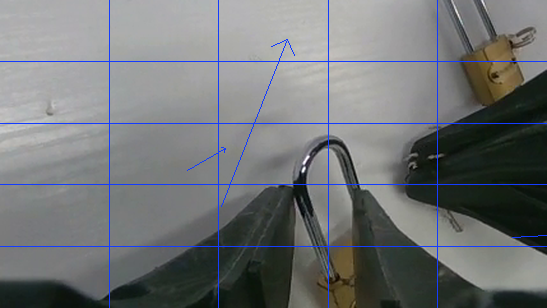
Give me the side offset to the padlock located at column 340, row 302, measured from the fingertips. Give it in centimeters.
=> 0.6 cm right
